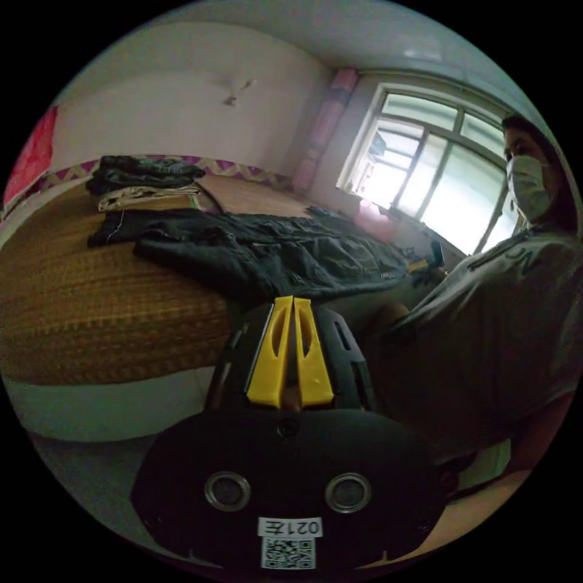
Range to the spot at pixel <365, 219>?
(A) 0.9 metres (B) 0.6 metres (C) 2.2 metres (D) 1.4 metres
Answer: (D) 1.4 metres
Guess how far the spot at pixel <385, 219> is from the lens.
(A) 0.9 metres (B) 1.4 metres
Answer: (B) 1.4 metres
Give the depth of the spot at pixel <299, 180> relative to the camera.
(A) 1.3 metres (B) 0.6 metres (C) 0.9 metres (D) 2.0 metres
Answer: (D) 2.0 metres
Let me know the depth of the spot at pixel <294, 167>.
(A) 1.2 metres (B) 2.1 metres
Answer: (B) 2.1 metres
Determine whether the spot at pixel <314, 422> is located at a distance greater than 0.02 metres from the camera.
(A) Yes (B) No
Answer: (A) Yes
